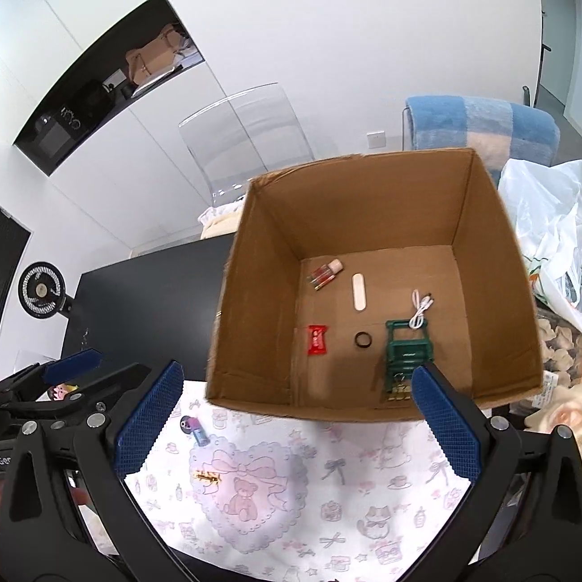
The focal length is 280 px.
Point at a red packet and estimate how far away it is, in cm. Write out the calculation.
Position in the image: (317, 340)
Edges: (317, 325), (317, 355)
Size in pixels = 355 - 325 = 30 px
Physical size ≈ 4.5 cm
Distance = focal length · physical size / size in pixels = 280 · 4.5 / 30 = 42.0 cm
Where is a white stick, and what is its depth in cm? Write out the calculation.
Position in the image: (359, 285)
Edges: (357, 273), (361, 311)
Size in pixels = √((361 - 357)² + (311 - 273)²) = 38 px
Physical size ≈ 5.6 cm
Distance = focal length · physical size / size in pixels = 280 · 5.6 / 38 = 41.3 cm
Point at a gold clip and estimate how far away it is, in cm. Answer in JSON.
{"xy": [207, 477], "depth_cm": 38.5}
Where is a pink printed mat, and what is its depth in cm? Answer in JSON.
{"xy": [295, 492], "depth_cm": 33.0}
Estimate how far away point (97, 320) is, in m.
0.662
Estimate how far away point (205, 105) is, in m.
0.803
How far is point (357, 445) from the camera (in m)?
0.333
